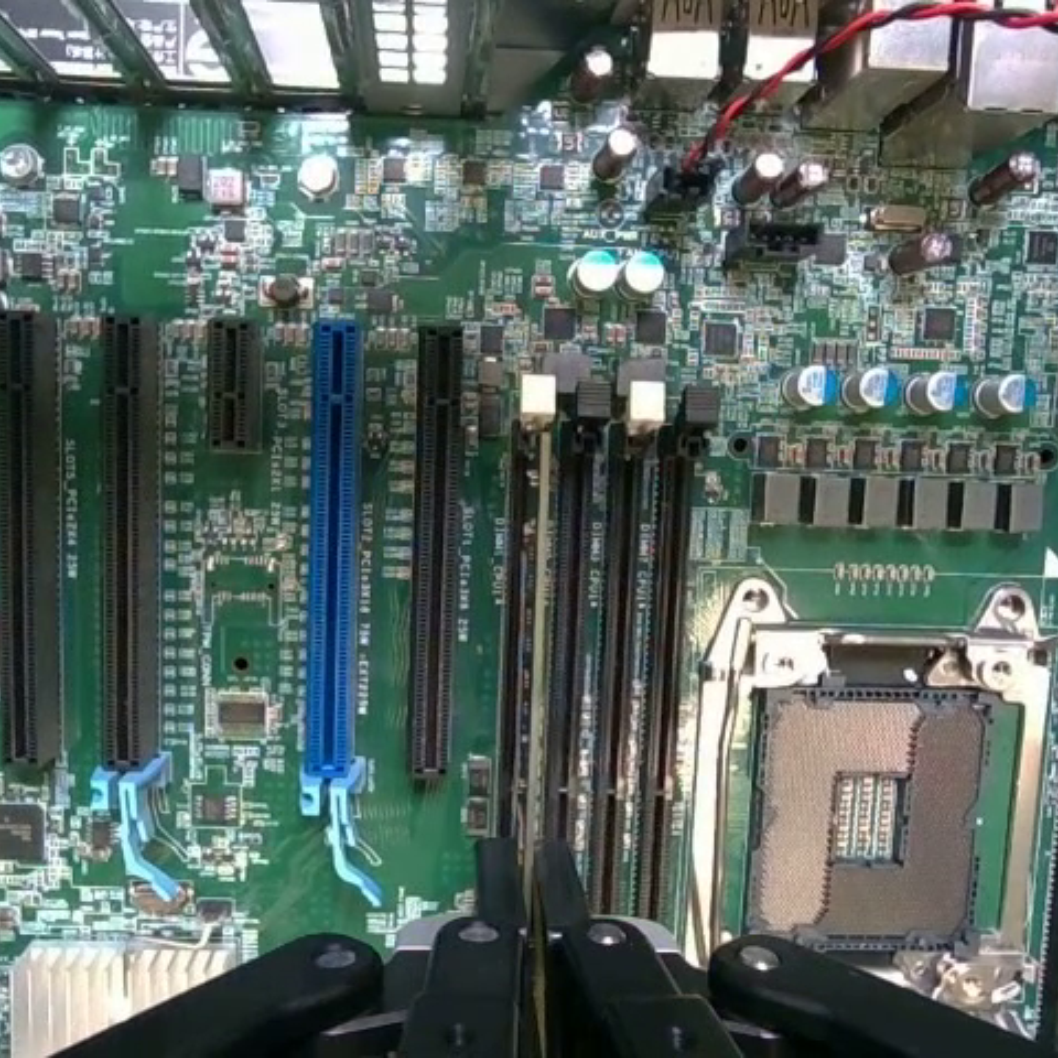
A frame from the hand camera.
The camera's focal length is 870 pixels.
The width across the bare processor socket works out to 49 mm.
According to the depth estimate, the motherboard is 182 mm from the camera.
